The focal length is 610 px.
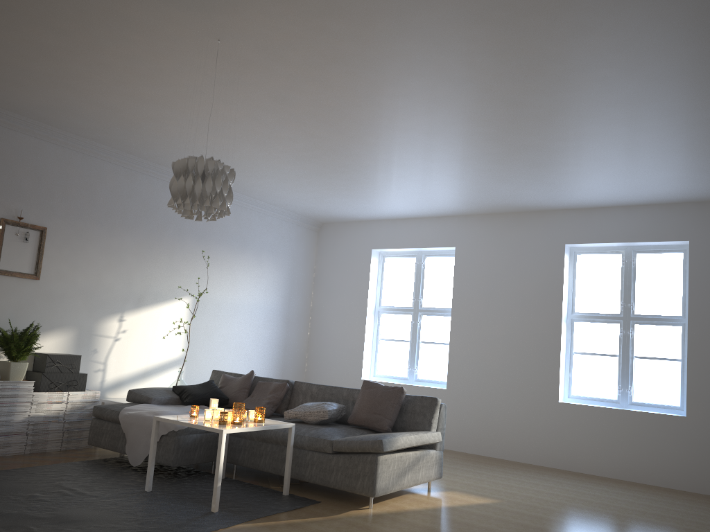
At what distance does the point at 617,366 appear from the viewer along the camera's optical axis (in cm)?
651

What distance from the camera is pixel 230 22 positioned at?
336 cm

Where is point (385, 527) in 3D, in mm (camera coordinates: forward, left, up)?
(3788, -186, -1553)

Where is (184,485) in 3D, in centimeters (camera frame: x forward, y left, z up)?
(442, 122, -151)

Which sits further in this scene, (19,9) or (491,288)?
(491,288)

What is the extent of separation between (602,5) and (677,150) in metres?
2.25

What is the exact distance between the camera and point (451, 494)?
4.83 meters

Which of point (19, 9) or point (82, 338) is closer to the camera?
point (19, 9)

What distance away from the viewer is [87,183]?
5757 millimetres

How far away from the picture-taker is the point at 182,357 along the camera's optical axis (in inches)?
264

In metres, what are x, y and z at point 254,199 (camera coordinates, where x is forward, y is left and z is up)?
(7.50, 1.22, 0.93)

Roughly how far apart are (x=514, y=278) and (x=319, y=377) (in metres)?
2.97

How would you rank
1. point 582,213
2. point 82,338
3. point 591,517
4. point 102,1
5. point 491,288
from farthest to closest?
point 491,288
point 582,213
point 82,338
point 591,517
point 102,1

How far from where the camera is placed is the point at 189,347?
22.2ft

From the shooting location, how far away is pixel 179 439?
15.2 ft

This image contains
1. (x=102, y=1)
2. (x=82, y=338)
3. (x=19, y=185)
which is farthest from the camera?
(x=82, y=338)

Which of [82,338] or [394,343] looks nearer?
[82,338]

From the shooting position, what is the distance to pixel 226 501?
4061mm

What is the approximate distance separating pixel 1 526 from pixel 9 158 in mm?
3202

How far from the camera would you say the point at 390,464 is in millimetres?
4295

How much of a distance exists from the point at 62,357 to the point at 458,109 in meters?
3.91

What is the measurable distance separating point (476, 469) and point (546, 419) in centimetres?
108

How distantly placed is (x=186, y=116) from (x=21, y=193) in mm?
1665
